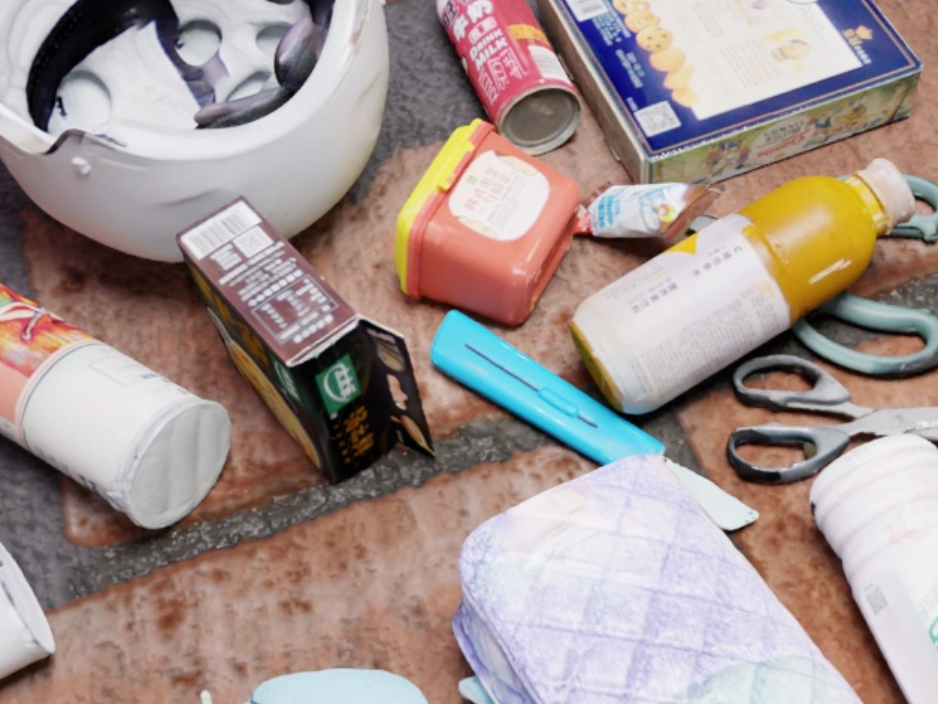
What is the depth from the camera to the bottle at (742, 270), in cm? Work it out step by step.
Edges: (590, 372), (906, 178)
Real span across the line of sight: about 19.4 cm
Apparent span = sqrt((906 - 590)^2 + (372 - 178)^2) = 371 px
Focal length: about 1370 px
Depth = focal length * real span / apparent span = 1370 * 19.4 / 371 = 71.6 cm
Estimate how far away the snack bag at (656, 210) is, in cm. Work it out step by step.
Edges: (577, 213), (701, 213)
Real span across the line of sight: about 7.0 cm
Apparent span = 701 - 577 = 124 px
Depth = focal length * real span / apparent span = 1370 * 7.0 / 124 = 77.3 cm
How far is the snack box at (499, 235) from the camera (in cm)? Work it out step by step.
Edges: (503, 137), (411, 298)
Real span across the line of sight: about 10.2 cm
Apparent span = sqrt((503 - 411)^2 + (298 - 137)^2) = 185 px
Depth = focal length * real span / apparent span = 1370 * 10.2 / 185 = 75.5 cm
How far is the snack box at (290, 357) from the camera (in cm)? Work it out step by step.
Edges: (223, 206), (433, 456)
Real span across the line of sight: about 16.4 cm
Apparent span = sqrt((433 - 223)^2 + (456 - 206)^2) = 326 px
Depth = focal length * real span / apparent span = 1370 * 16.4 / 326 = 68.9 cm
